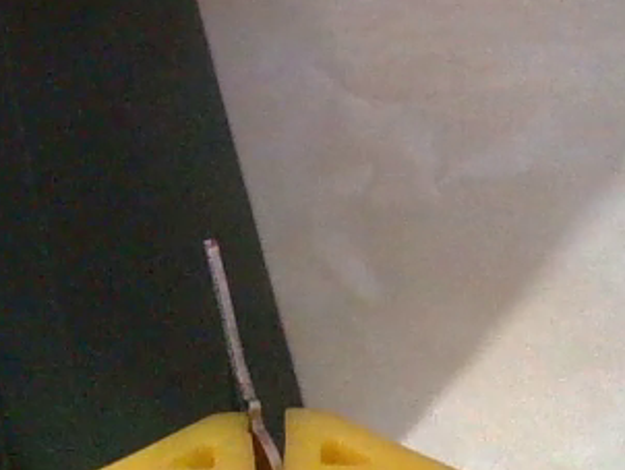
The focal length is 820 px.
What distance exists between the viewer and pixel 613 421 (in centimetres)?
14.5

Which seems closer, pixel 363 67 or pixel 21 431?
pixel 21 431

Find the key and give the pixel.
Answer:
(234, 330)

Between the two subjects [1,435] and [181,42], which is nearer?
[1,435]

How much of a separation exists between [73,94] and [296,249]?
0.206ft

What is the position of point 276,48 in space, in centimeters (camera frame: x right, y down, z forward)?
(-0.8, -3.9, 16.9)

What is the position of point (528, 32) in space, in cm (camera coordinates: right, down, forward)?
(4.0, -3.7, 15.0)

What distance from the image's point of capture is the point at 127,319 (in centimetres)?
11.5

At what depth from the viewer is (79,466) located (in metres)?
0.10

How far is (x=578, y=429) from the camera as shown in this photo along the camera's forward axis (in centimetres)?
14.7

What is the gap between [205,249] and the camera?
0.14 m

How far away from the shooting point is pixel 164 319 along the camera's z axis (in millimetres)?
124

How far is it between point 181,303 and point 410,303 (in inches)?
1.91

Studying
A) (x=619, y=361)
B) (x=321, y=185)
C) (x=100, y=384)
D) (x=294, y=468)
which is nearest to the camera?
(x=294, y=468)

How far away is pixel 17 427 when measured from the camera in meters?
0.09

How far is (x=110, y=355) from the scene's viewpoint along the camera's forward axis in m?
0.11

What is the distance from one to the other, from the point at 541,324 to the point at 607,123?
3.7 cm

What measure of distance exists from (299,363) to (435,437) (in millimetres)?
30
